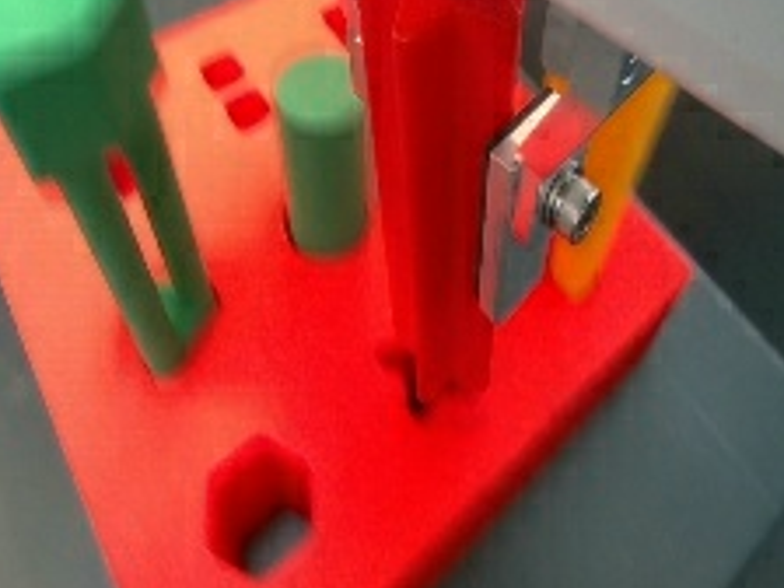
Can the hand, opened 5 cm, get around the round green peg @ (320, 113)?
Yes

